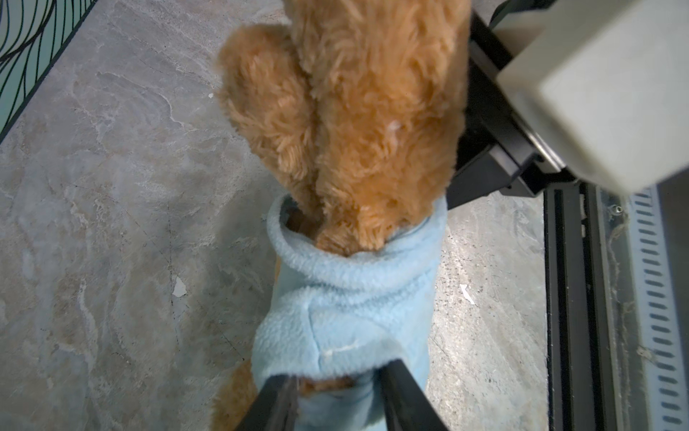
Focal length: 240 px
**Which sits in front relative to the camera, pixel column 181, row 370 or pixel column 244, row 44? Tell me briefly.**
Pixel column 244, row 44, I think.

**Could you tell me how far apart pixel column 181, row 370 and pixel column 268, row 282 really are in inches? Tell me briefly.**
Close to 4.6 inches.

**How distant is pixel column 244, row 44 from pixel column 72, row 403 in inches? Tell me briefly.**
They're about 14.2 inches apart.

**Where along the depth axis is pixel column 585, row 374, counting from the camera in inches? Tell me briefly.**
Estimated at 9.5 inches.

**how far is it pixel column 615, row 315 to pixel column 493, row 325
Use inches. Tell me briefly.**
Estimated: 5.0 inches.

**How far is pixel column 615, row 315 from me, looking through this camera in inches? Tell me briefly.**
Its depth is about 9.9 inches.

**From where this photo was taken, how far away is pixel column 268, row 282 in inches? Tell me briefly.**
The camera is 10.6 inches from pixel column 268, row 282.

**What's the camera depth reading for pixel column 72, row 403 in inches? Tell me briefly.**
Maybe 9.4 inches.

